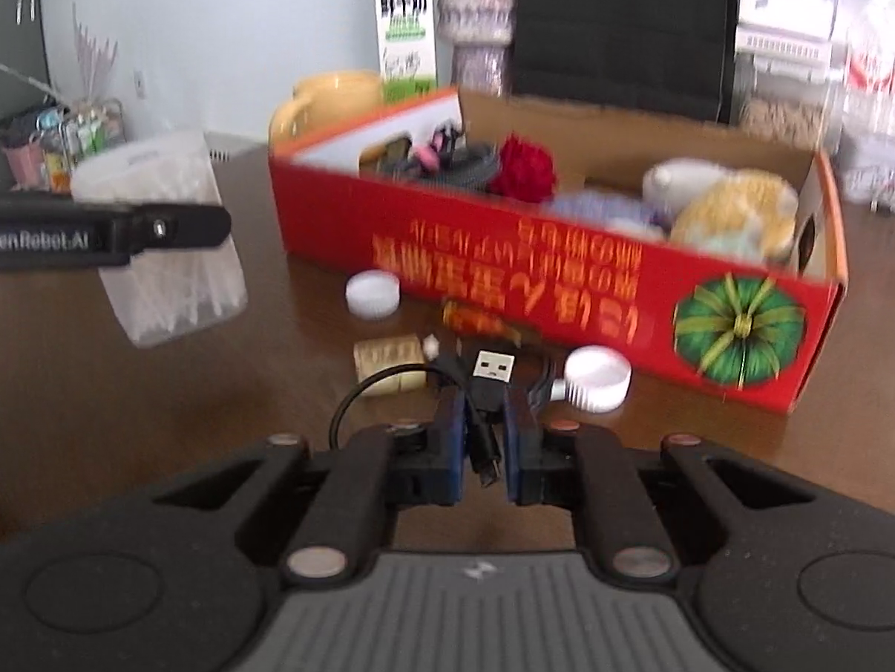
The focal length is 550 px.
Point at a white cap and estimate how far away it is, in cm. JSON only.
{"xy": [371, 295], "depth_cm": 29.6}
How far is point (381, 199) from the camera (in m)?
0.28
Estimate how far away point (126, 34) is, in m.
1.34
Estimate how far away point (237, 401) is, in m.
0.23
